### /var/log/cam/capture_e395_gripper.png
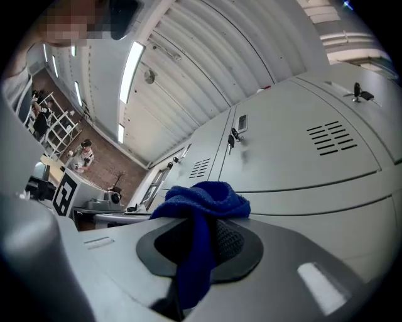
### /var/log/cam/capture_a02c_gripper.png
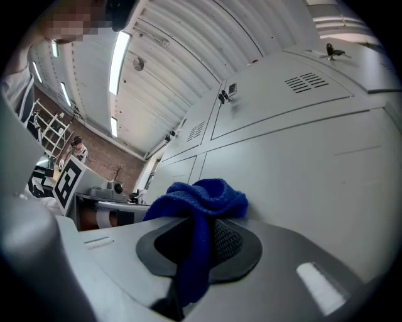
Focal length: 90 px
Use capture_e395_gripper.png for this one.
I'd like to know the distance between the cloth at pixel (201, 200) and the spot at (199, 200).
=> 0.2 centimeters
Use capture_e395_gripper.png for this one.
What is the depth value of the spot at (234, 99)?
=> 123.8 centimeters
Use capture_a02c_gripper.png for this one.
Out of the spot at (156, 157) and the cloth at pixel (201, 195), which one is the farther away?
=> the spot at (156, 157)
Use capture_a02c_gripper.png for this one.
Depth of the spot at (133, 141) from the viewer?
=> 340.6 centimeters
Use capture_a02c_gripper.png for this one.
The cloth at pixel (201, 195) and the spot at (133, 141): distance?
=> 446.6 centimeters
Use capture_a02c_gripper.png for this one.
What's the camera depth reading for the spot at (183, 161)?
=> 24.2 centimeters
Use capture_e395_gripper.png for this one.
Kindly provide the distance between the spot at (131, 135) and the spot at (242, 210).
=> 395.0 centimeters
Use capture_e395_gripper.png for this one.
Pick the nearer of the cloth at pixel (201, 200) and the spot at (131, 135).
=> the cloth at pixel (201, 200)
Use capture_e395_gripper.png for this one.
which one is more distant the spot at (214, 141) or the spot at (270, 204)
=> the spot at (214, 141)
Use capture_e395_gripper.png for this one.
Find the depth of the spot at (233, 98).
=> 123.7 centimeters
